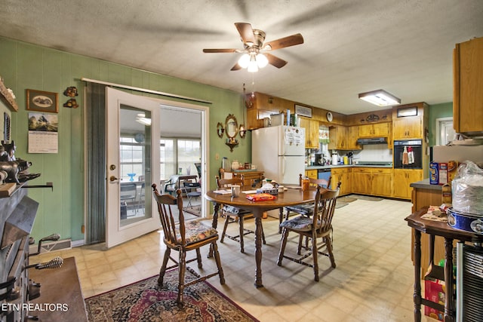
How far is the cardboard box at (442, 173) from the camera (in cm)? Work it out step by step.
Edge pixels: (443, 162), (443, 184)
Real size ≈ 19.8 cm
Size in pixels = 184 - 162 = 22 px
Focal length ≈ 230 px
Depth = focal length · real size / size in pixels = 230 · 19.8 / 22 = 207.0 cm
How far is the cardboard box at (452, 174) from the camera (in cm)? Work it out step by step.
Edge pixels: (456, 161), (447, 184)
Real size ≈ 22.0 cm
Size in pixels = √((456 - 447)² + (184 - 161)²) = 25 px
Depth = focal length · real size / size in pixels = 230 · 22.0 / 25 = 202.4 cm
